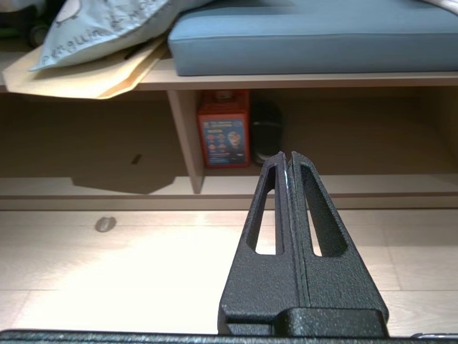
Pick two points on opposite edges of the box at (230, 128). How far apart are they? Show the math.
Real size ≈ 13.5 cm
Endpoints: (199, 129), (248, 128)
Size in pixels = √((248 − 199)² + (129 − 128)²) = 49 px
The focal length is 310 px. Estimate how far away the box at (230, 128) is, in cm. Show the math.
Depth = focal length × real size ÷ size in pixels = 310 × 13.5 ÷ 49 = 85.4 cm
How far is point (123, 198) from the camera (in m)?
0.91
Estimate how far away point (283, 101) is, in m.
1.20
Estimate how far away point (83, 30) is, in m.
0.65
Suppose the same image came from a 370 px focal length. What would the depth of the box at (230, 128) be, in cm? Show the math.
Depth = focal length × real size ÷ size in pixels = 370 × 13.5 ÷ 49 = 101.9 cm
